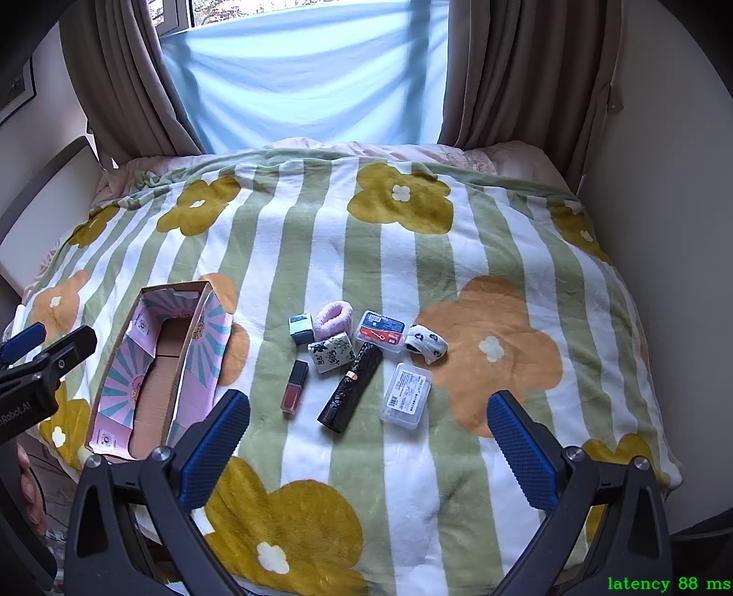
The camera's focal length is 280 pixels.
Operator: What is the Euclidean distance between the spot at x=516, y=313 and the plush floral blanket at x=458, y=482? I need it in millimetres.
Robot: 310 mm
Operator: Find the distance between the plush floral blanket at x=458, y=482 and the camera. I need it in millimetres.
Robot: 306 mm
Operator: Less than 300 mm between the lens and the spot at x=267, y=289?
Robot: no
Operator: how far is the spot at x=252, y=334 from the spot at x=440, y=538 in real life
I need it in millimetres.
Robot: 438 mm
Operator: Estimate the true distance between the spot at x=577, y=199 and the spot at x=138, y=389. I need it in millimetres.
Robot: 1223 mm
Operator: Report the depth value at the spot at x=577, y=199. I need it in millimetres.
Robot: 649 mm
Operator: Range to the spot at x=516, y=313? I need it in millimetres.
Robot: 462 mm
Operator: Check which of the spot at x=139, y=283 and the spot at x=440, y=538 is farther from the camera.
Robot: the spot at x=139, y=283
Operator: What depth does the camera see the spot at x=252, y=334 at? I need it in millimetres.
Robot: 467 mm
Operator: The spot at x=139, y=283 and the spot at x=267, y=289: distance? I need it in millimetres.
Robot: 361 mm
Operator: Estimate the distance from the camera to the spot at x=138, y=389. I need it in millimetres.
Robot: 367 mm
